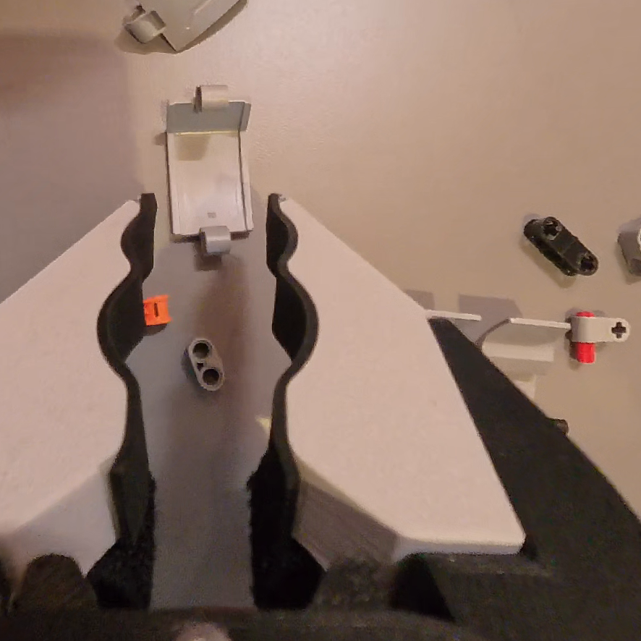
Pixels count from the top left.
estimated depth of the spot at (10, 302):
0.088 metres
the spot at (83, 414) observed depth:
0.073 metres
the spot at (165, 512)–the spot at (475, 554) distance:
0.125 metres
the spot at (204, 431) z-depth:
0.175 metres
